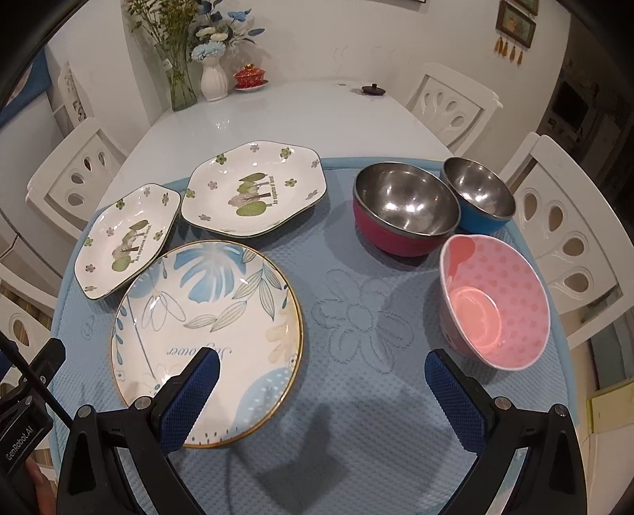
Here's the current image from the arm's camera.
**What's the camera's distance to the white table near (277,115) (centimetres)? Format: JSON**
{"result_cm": 45.1}

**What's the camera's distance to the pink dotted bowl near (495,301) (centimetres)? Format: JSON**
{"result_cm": 21.6}

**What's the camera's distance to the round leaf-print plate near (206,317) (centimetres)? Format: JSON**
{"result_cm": 20.9}

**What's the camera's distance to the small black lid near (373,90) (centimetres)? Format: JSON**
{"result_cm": 55.6}

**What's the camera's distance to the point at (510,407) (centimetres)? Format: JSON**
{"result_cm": 5.6}

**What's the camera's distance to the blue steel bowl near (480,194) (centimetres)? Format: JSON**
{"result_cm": 26.7}

